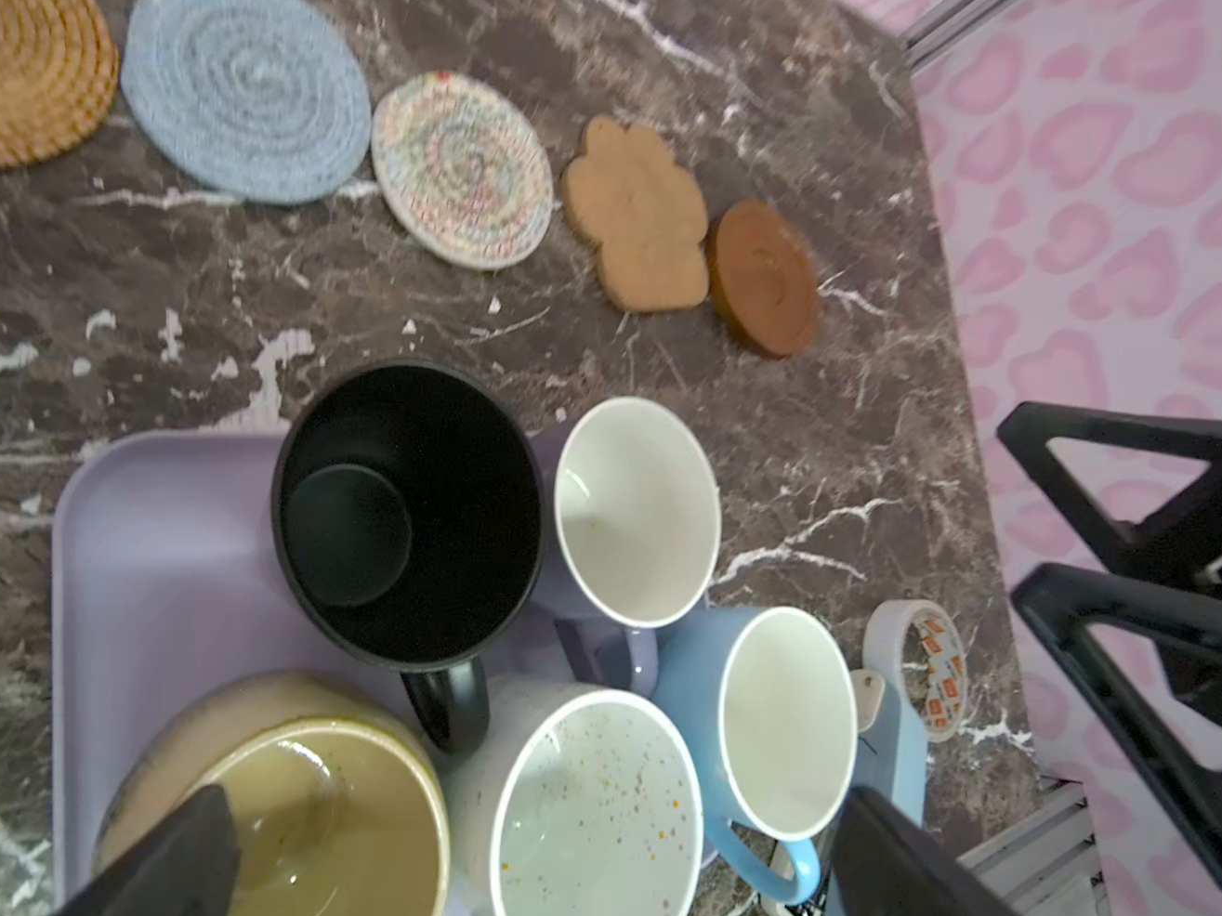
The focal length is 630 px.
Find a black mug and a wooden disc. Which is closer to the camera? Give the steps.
Black mug: at (406, 479), depth ≈ 27.7 cm
Wooden disc: at (759, 267), depth ≈ 45.1 cm
Comparison: 27.7 < 45.1
Closer to the camera: black mug
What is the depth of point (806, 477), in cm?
45.2
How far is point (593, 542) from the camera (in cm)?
33.2
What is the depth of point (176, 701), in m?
0.24
